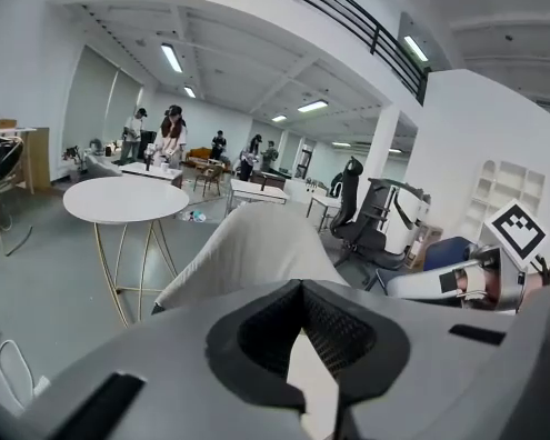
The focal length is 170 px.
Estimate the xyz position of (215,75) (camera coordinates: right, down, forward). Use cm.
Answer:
(-160.8, -348.8, 319.3)

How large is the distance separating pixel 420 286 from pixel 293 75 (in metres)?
3.266

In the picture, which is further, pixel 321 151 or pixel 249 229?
pixel 321 151

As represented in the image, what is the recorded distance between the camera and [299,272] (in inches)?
19.73

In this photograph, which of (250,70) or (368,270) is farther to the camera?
(250,70)

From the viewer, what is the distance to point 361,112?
2.959 metres

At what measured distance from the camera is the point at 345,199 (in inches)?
58.31

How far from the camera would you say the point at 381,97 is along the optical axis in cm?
181.0

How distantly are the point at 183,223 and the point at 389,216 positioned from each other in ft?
7.584

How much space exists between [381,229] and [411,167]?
1788mm

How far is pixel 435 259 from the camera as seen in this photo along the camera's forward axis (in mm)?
806

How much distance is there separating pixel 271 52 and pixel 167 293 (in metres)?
3.215

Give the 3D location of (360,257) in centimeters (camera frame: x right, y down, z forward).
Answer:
(105.0, 48.8, 191.8)

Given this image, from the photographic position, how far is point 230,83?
360.0 cm

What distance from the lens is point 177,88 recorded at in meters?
3.987

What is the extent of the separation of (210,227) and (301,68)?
8.674ft

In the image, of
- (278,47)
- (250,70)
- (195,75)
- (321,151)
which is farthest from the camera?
(321,151)

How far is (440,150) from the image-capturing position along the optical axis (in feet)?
6.116

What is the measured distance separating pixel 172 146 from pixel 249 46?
1.982 metres

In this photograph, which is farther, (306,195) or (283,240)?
(306,195)

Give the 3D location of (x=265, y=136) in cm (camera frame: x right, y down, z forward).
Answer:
(-36.5, -263.3, 490.4)

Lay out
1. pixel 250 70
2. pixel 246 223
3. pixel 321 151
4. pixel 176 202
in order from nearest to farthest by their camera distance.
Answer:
pixel 246 223, pixel 176 202, pixel 250 70, pixel 321 151

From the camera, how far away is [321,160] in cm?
477.9
